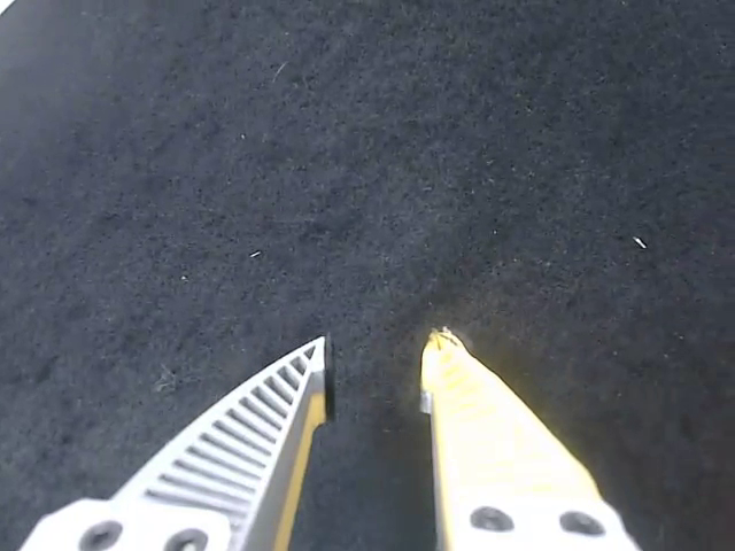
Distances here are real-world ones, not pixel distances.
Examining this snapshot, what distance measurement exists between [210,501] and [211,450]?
12 millimetres

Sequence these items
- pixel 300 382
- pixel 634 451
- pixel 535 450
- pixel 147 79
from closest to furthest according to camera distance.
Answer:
pixel 535 450 < pixel 300 382 < pixel 634 451 < pixel 147 79

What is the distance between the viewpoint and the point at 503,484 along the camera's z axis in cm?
8.1

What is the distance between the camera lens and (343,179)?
17.3 centimetres

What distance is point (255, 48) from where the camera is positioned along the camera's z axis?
19.2 centimetres

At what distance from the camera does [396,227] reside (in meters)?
0.17

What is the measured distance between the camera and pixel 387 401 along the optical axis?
0.15 m

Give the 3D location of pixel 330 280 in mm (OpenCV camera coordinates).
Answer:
(-8, 4, 162)

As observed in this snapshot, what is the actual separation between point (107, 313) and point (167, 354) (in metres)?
0.02

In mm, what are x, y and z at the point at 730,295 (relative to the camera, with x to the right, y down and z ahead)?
(111, 8, 154)

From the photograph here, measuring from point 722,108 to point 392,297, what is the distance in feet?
0.42

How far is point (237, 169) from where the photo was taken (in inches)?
6.96

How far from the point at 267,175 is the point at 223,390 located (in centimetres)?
7.1

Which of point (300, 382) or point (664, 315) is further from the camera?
point (664, 315)

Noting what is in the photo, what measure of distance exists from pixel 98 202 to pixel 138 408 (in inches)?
2.78

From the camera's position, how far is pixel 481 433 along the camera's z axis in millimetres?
94

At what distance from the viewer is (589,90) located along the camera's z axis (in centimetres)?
17.9

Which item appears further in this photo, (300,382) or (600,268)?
(600,268)

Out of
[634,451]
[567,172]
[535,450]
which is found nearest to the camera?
[535,450]

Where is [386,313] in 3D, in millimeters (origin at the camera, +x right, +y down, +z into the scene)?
(9, 14, 158)

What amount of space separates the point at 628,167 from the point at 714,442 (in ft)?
0.28

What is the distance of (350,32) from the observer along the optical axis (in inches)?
7.56

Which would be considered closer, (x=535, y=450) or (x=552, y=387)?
(x=535, y=450)
